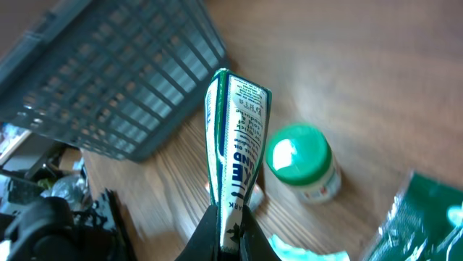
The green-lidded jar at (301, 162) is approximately 6 cm in width.
